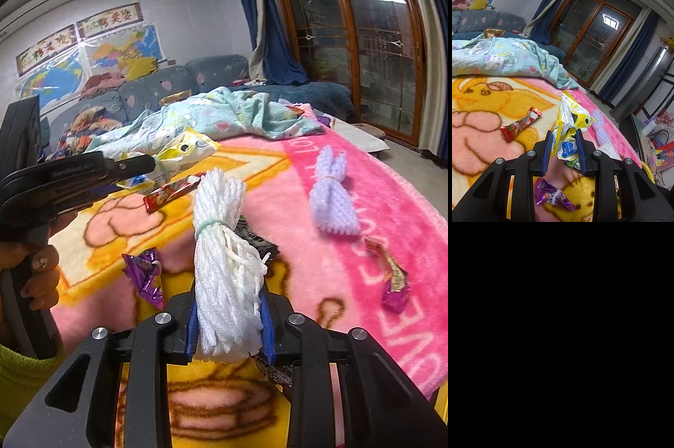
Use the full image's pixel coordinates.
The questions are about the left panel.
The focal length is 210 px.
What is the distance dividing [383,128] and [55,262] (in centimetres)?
262.4

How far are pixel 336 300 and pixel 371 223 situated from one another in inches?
4.62

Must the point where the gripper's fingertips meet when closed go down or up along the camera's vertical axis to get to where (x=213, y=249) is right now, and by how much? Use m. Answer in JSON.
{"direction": "up", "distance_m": 0.025}

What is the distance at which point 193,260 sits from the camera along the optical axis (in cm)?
22.6

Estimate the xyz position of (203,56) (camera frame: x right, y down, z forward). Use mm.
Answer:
(-327, -2481, 2403)

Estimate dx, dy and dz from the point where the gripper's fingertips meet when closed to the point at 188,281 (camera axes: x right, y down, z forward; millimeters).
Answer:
(-40, 20, 78)

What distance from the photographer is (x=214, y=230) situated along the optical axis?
0.12 m

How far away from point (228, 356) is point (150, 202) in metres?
0.28

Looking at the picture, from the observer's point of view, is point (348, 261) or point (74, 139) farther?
point (74, 139)

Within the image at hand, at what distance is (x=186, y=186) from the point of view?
1.070 feet

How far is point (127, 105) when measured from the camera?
199.4cm

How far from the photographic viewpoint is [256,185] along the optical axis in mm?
310

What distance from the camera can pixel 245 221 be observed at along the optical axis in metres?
0.24

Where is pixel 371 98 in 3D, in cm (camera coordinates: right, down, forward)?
(164.5, -141.5, 162.7)

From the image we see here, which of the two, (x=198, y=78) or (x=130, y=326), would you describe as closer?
(x=130, y=326)

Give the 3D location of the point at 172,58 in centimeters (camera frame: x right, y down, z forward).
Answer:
(-72.9, -230.7, 221.6)

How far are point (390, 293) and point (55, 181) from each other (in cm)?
25.7

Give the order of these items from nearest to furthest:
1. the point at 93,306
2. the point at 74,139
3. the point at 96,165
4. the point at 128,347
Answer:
1. the point at 128,347
2. the point at 96,165
3. the point at 93,306
4. the point at 74,139

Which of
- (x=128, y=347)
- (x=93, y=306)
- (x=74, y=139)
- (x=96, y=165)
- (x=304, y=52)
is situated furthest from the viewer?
(x=304, y=52)

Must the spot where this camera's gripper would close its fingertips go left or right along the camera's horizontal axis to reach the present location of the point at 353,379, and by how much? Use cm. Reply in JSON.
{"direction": "right", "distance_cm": 3.8}

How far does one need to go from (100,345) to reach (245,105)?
0.51 meters

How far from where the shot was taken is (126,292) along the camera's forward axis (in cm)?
21.0

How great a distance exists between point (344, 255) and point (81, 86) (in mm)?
3029

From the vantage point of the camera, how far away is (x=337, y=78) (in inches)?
70.37

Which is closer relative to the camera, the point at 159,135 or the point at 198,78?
the point at 159,135

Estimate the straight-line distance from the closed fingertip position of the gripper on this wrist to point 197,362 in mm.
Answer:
79

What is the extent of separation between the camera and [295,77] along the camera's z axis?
1.85 metres
